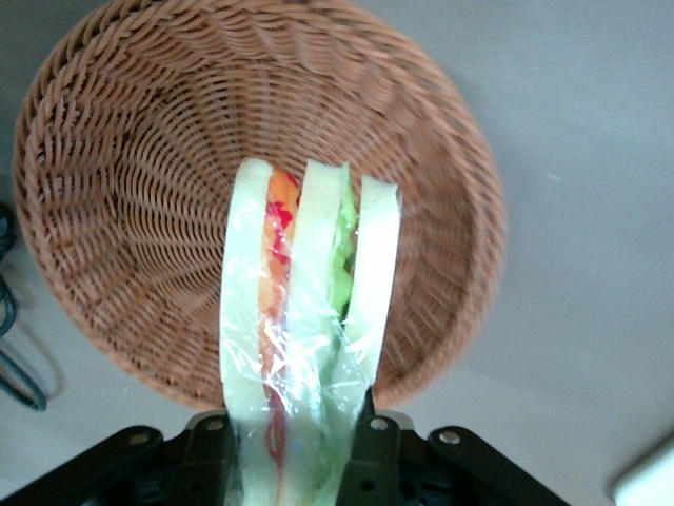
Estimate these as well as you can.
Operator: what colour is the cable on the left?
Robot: the cable is black.
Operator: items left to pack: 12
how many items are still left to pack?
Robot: 12 items
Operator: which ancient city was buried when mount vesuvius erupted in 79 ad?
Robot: pompeii was buried by the eruption, along with nearby herculaneum.
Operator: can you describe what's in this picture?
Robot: a gripper is holding a sandwich in clear plastic wrap over a round woven basket on a pale grey surface, with part of a dark cable off to the left.
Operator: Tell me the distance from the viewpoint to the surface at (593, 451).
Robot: 38 centimetres from the camera.
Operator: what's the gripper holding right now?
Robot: a wrapped sandwich
